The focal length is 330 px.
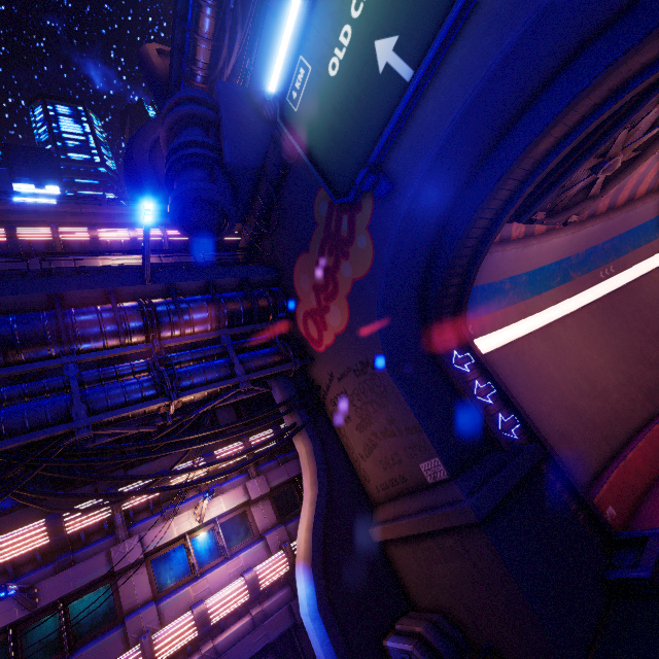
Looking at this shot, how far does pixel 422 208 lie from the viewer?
1020 centimetres

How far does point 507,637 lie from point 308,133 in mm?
16251

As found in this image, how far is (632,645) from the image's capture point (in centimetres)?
770

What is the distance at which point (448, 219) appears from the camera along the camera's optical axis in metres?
11.3

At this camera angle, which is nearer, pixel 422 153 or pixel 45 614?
pixel 422 153

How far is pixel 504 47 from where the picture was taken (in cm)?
698

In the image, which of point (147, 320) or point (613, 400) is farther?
point (613, 400)

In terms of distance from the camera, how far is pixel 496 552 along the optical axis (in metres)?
8.66

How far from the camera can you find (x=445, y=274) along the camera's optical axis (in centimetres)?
1192

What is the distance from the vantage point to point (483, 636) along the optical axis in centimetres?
947

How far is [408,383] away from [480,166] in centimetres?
727

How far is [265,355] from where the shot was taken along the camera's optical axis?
1395cm

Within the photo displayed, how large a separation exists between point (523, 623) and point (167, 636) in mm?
10540

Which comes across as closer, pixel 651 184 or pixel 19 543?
pixel 19 543

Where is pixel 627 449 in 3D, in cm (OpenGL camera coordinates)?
(1315, -529, -1453)

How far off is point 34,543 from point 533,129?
19280mm

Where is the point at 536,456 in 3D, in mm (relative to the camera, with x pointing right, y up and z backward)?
(6902, -4230, -10961)

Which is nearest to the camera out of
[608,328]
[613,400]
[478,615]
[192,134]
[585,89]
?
[585,89]

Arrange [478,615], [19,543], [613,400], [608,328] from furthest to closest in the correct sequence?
[608,328], [613,400], [19,543], [478,615]

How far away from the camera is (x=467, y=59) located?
7.57 meters

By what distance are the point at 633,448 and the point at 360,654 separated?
1383 centimetres

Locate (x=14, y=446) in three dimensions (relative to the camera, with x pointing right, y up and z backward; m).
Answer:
(-8.39, -3.12, -8.79)

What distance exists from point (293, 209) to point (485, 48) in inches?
330
